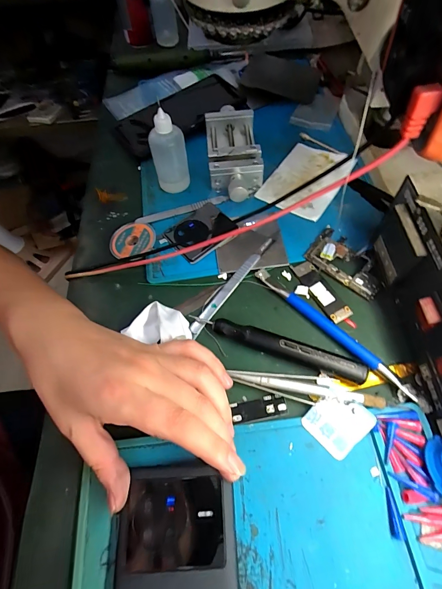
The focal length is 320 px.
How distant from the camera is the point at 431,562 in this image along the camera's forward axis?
0.631 feet

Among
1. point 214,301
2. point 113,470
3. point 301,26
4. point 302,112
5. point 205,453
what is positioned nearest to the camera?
point 205,453

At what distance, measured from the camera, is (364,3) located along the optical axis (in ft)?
0.753

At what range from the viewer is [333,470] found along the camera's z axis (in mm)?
221

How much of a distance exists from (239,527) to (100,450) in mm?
104

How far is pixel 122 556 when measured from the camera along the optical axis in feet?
0.649

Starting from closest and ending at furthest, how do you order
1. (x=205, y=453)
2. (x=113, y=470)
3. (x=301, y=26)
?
(x=205, y=453)
(x=113, y=470)
(x=301, y=26)

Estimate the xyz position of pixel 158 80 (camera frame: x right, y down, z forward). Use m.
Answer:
(-0.088, -0.299, 0.449)

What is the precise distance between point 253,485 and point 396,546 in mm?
93

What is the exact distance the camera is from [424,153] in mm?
173

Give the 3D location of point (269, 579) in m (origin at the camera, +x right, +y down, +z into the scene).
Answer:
(0.029, 0.173, 0.195)

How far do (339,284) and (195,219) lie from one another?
0.157 meters

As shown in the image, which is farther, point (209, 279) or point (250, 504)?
point (209, 279)

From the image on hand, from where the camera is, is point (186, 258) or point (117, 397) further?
point (186, 258)

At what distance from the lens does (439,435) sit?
22.3 cm

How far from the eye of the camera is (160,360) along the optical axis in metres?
0.226

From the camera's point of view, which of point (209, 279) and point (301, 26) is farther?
point (301, 26)

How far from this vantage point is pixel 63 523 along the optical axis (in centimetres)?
21.7

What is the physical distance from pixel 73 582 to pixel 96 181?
0.358m

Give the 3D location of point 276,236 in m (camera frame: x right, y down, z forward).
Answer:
(0.055, -0.057, 0.315)

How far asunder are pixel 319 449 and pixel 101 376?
158mm

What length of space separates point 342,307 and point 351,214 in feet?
0.418

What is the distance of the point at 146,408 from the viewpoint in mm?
191
